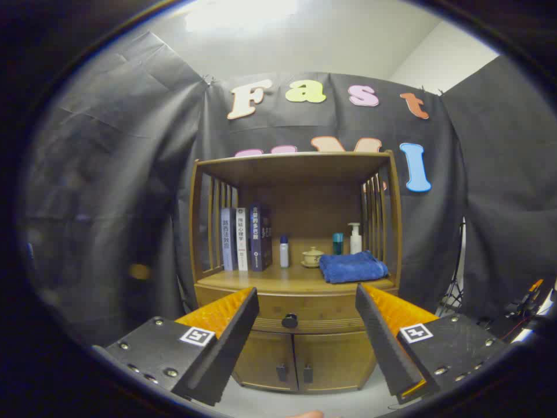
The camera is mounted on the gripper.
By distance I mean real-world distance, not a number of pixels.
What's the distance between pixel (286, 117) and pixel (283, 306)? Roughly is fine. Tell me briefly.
About 100cm apart.
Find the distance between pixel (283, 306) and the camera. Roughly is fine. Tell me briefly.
Roughly 40cm.
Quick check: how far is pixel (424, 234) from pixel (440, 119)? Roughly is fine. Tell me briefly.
My estimate is 93cm.
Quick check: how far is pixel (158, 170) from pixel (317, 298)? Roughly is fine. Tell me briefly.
About 87cm.
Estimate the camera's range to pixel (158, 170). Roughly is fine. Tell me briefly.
75cm.
